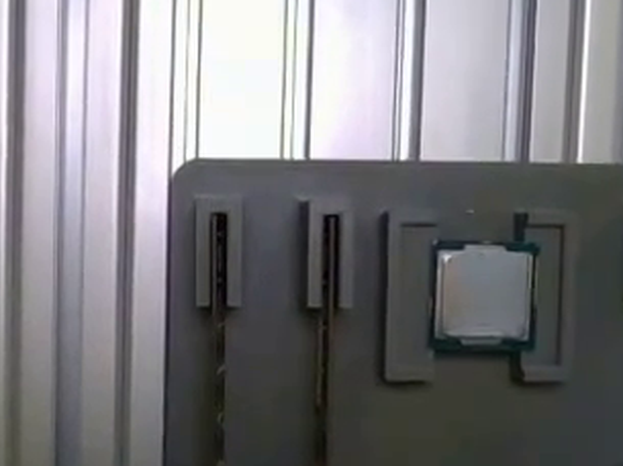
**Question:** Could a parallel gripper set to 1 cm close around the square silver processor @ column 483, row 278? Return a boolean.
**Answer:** False

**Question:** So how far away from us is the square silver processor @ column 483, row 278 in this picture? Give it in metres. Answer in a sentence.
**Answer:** The estimated depth of the square silver processor @ column 483, row 278 from the camera is 0.268 m.

